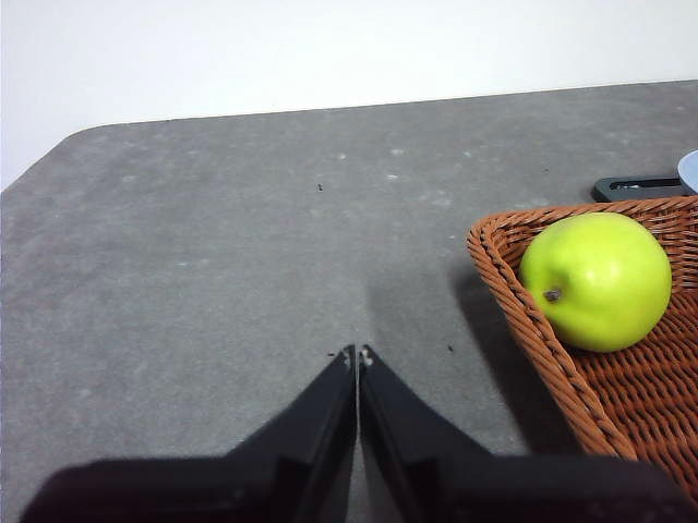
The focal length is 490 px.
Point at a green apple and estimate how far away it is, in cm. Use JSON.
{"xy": [594, 271], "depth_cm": 23.6}
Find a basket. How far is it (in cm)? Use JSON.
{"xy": [628, 402], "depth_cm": 24.4}
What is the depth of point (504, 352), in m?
0.295
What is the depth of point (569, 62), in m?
0.718
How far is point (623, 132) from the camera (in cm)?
58.9
